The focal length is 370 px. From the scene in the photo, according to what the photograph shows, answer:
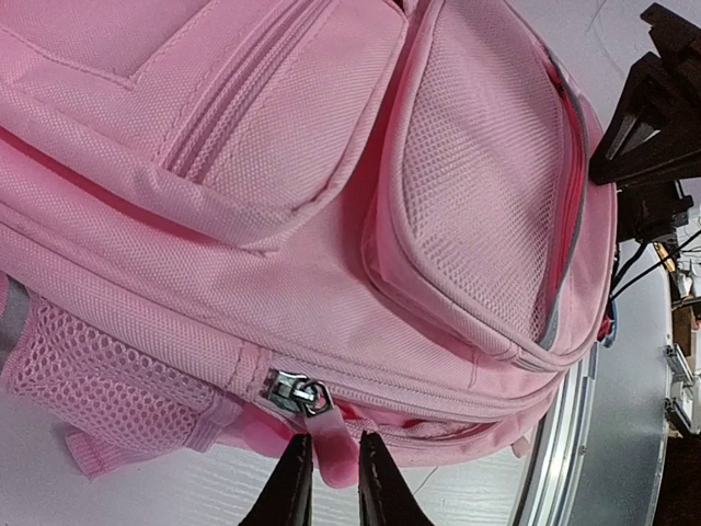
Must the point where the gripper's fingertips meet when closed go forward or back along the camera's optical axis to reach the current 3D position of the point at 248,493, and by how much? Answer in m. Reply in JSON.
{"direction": "forward", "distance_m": 0.082}

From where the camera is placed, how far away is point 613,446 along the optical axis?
0.367 meters

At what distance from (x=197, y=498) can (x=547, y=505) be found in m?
0.329

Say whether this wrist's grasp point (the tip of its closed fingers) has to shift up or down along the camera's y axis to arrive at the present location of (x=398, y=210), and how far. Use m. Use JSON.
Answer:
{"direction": "up", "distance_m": 0.066}

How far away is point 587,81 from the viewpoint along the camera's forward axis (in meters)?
0.415

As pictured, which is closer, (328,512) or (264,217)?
(264,217)

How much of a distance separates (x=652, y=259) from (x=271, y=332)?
862 mm

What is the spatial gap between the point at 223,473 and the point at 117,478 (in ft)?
0.192

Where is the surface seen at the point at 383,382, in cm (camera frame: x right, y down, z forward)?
(1.3, 3.8, 10.8)

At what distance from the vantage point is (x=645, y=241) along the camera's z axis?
33.5 centimetres

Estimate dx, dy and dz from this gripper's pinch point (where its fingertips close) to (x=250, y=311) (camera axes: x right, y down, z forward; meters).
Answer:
(-0.026, -0.036, 0.011)

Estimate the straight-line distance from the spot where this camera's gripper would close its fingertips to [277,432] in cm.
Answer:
3.7

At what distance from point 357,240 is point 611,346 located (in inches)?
18.89

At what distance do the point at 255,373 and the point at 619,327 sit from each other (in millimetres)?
546

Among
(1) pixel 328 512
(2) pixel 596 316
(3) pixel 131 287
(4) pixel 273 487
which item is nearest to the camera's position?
(4) pixel 273 487

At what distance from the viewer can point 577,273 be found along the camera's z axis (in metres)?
0.161

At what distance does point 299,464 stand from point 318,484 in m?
0.152

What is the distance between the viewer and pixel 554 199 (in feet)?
0.516

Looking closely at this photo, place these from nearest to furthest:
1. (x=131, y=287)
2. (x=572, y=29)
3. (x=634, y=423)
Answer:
(x=131, y=287) → (x=572, y=29) → (x=634, y=423)

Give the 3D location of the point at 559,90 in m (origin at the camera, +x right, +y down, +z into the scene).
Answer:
(0.130, -0.099, 0.181)

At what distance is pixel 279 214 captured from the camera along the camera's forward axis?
99 mm

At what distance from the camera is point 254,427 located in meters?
0.124

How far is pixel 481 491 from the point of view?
10.04 inches

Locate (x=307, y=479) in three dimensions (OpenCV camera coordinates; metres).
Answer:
(-0.008, 0.051, 0.075)

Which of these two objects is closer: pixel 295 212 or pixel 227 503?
pixel 295 212

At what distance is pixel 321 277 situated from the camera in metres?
0.117
